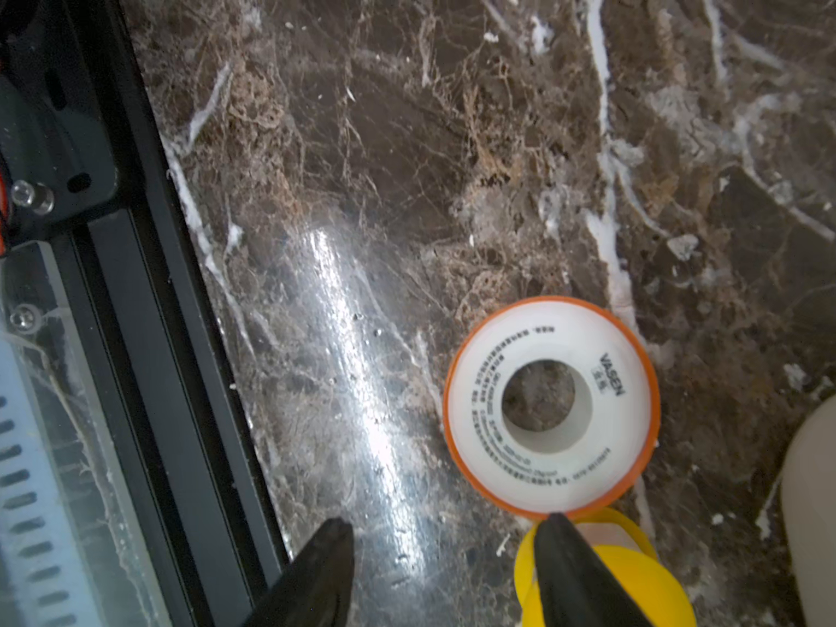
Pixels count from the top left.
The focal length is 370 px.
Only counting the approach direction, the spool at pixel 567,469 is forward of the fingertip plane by 3 cm.
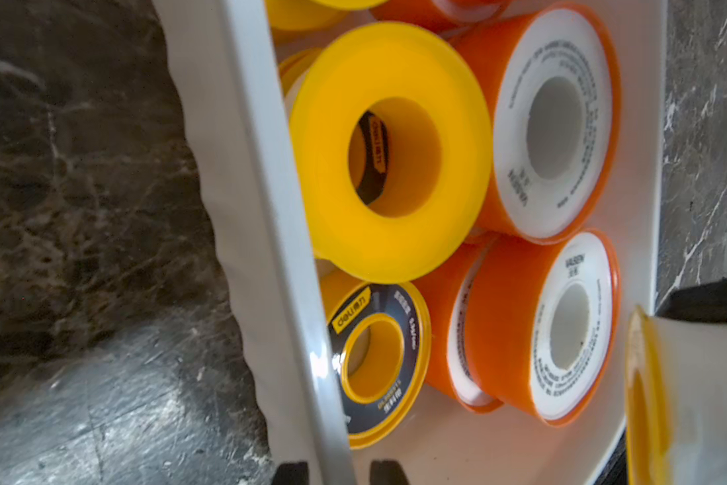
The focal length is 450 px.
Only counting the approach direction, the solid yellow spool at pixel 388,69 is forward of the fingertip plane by 5 cm.
